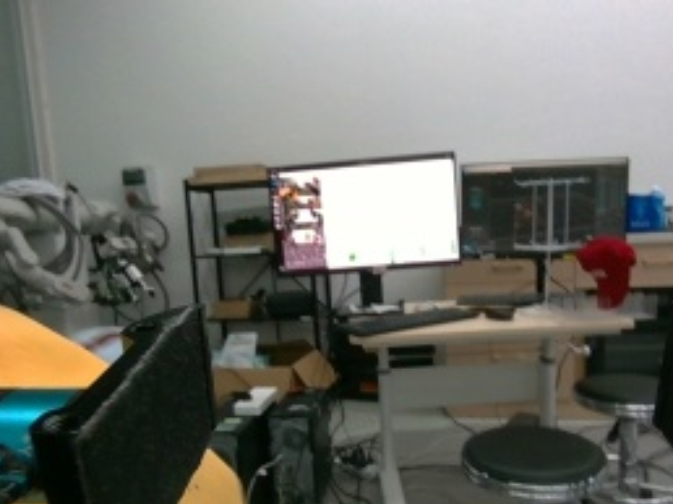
Would the hat be right of centre in a horizontally flipped copy of this image?
No.
Suppose the lens faces north horizontally: is the monitor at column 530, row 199 more to the east or west of the image centre?
East.
